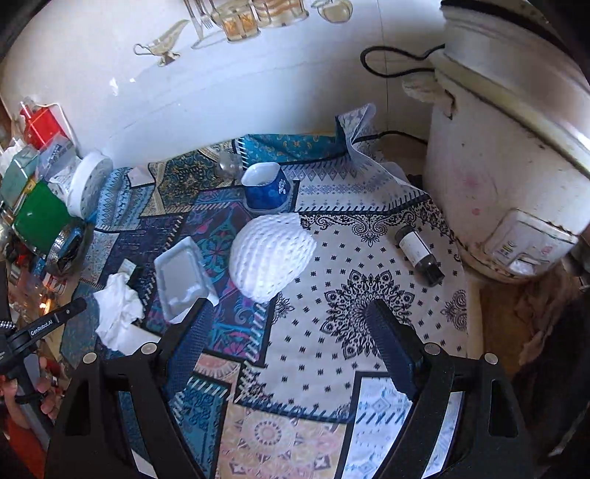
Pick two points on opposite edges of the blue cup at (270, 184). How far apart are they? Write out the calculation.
Actual size ~ 6.3 cm
Opposite edges: (244, 191), (287, 180)
Size in the image = sqrt((287 - 244)**2 + (191 - 180)**2) = 44 px
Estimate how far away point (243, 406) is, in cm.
19.5
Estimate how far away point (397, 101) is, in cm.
26.5
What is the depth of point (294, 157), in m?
0.359
